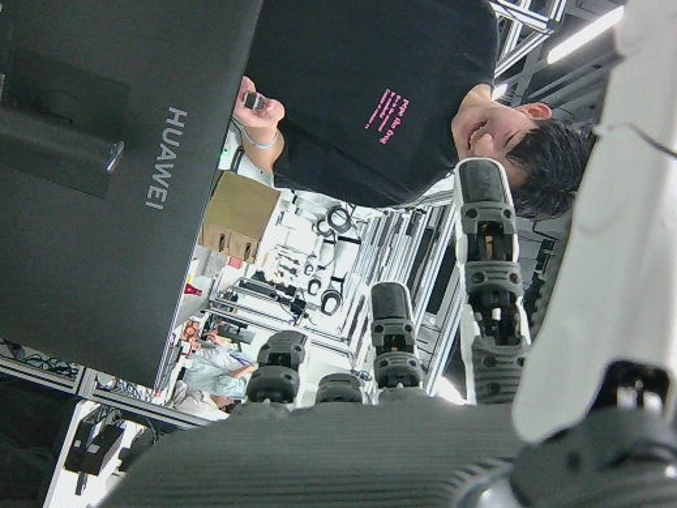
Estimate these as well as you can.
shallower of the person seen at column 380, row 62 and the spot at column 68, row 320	The spot at column 68, row 320
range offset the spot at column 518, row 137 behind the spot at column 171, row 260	39 cm
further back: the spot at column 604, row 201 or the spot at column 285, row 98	The spot at column 285, row 98
